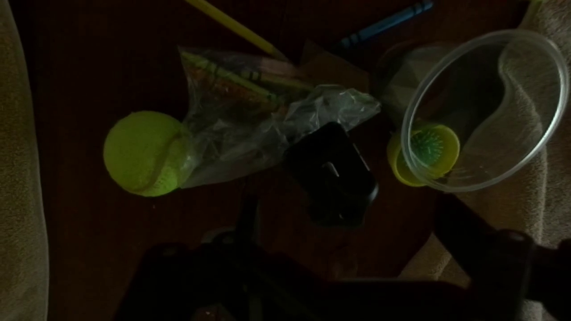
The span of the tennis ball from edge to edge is 6 cm.
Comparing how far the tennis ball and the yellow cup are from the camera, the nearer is the tennis ball.
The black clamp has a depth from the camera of 20 cm.
